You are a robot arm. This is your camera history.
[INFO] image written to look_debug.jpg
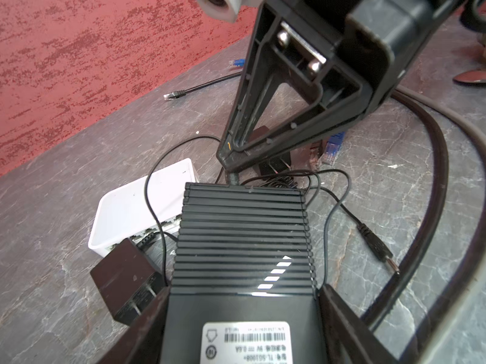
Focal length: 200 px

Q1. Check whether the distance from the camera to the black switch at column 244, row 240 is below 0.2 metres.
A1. yep

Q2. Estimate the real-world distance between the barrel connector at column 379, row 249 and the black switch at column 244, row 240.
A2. 0.101 metres

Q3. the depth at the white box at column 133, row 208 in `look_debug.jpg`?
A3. 0.199 metres

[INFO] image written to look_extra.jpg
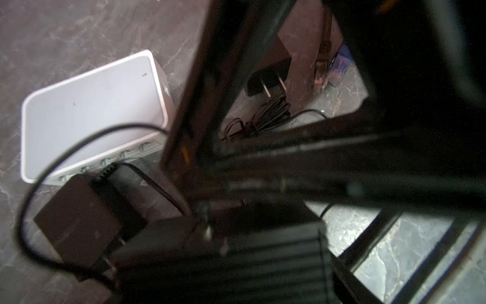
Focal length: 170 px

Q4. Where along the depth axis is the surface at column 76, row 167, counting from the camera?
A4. 0.112 metres

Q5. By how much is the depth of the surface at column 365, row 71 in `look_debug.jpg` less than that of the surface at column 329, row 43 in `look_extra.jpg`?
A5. 0.065 metres

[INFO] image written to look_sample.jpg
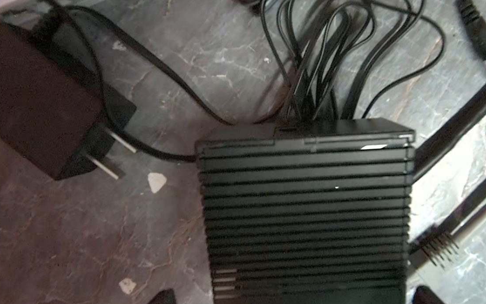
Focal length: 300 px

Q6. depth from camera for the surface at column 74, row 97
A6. 0.122 metres

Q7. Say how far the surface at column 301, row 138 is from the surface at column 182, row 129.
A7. 0.070 metres

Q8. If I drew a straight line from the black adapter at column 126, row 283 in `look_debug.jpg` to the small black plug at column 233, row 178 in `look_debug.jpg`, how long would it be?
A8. 0.103 metres

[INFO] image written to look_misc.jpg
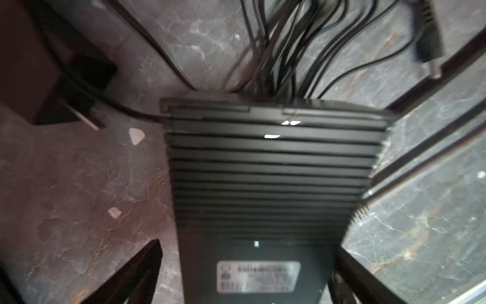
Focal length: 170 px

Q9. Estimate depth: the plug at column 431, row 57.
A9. 0.088 metres

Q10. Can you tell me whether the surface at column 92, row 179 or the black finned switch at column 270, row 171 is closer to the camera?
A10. the black finned switch at column 270, row 171

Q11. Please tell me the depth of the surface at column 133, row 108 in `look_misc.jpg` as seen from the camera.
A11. 0.092 metres

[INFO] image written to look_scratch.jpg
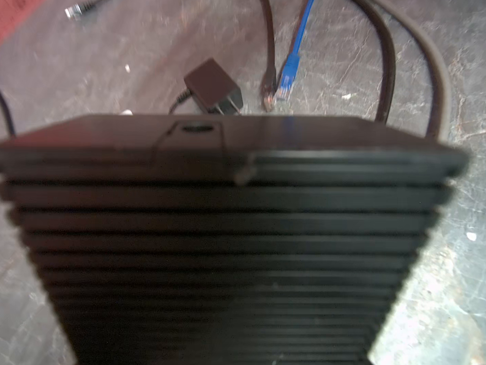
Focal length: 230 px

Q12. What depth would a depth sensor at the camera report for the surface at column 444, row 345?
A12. 0.144 metres

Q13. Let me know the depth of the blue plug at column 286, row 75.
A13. 0.216 metres

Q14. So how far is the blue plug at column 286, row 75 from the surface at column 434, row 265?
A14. 0.171 metres

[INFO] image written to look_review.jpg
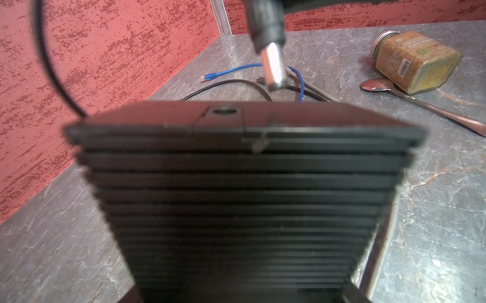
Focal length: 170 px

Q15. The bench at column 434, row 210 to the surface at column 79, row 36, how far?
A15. 0.673 metres

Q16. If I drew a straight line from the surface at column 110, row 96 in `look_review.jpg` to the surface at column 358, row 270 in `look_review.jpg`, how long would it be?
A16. 0.608 metres

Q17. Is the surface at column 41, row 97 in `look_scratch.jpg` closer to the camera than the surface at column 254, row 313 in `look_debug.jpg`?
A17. nope

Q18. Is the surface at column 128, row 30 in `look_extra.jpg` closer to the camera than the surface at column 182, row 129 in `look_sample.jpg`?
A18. nope

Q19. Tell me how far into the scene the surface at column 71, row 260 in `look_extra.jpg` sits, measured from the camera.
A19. 0.095 metres

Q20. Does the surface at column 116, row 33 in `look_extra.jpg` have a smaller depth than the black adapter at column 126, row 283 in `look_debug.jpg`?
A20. nope

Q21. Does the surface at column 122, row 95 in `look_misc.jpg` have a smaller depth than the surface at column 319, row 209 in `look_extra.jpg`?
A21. yep

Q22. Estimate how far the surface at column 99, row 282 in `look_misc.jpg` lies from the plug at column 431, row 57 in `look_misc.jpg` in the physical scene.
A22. 0.236 metres

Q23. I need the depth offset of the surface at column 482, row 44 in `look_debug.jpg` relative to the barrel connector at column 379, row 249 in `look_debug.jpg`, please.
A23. 0.117 metres

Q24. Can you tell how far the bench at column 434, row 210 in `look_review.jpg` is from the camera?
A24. 0.171 metres

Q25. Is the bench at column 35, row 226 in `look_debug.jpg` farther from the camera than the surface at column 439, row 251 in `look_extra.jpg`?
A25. yep

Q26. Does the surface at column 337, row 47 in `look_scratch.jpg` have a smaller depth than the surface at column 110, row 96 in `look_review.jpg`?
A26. yep

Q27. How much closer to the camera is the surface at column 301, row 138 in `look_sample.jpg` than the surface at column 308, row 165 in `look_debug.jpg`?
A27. 0.116 metres

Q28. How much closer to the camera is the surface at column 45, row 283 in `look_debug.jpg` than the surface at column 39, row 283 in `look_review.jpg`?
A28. 0.053 metres

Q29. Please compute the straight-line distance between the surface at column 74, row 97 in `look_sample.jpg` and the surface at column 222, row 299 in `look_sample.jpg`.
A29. 0.087 metres

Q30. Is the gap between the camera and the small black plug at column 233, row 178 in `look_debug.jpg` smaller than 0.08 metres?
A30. nope

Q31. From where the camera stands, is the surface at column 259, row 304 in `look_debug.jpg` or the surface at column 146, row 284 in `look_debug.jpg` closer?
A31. the surface at column 259, row 304 in `look_debug.jpg`

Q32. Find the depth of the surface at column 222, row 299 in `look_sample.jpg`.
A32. 0.108 metres

